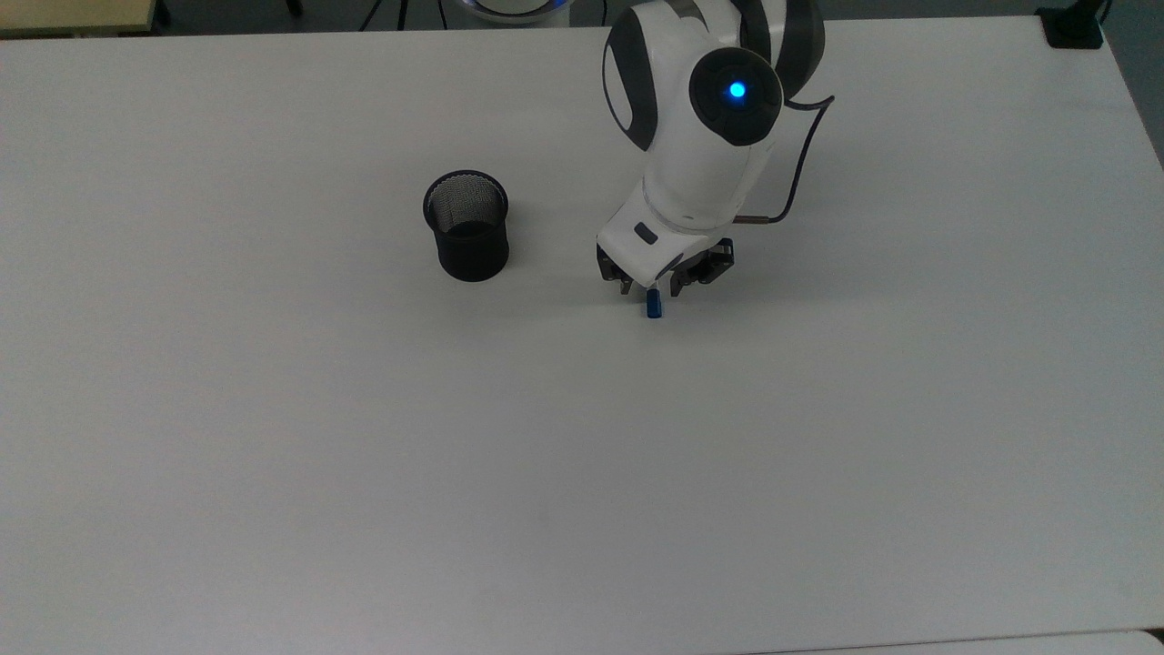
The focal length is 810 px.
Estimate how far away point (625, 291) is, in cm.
88.7
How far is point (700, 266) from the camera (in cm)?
85.9
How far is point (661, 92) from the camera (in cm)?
60.6
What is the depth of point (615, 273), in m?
0.847
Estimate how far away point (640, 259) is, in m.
0.685
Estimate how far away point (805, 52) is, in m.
0.646
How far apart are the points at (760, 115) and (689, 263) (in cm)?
21.3
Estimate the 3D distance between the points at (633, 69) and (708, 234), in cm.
15.1
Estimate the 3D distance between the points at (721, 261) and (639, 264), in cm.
15.8
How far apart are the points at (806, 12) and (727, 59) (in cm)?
11.5
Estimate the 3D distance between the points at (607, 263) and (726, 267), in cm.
12.0
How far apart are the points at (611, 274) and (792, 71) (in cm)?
27.7
